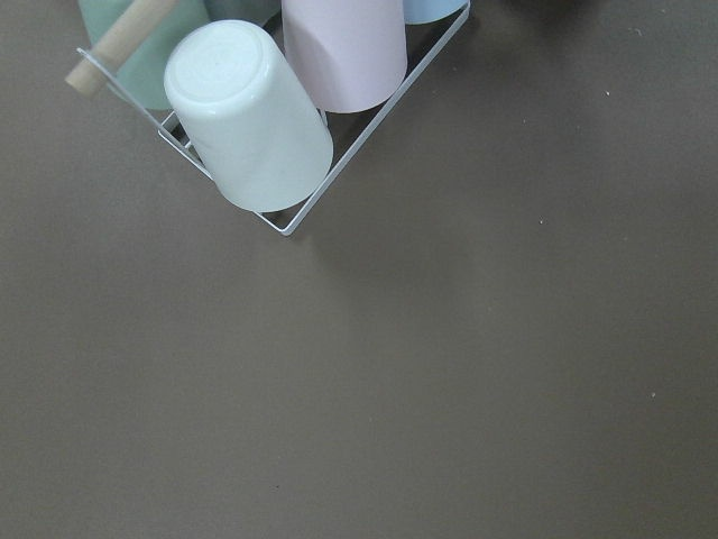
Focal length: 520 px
the spot at <697, 257> camera range: 36.8 cm
range to the spot at <644, 382>: 35.9 cm
direct distance the spot at <83, 76>–the spot at <662, 30>: 40.0 cm
farther one between the spot at <644, 288> and the spot at <365, 88>: The spot at <644, 288>
closer one (the spot at <83, 76>, the spot at <5, 481>): The spot at <83, 76>
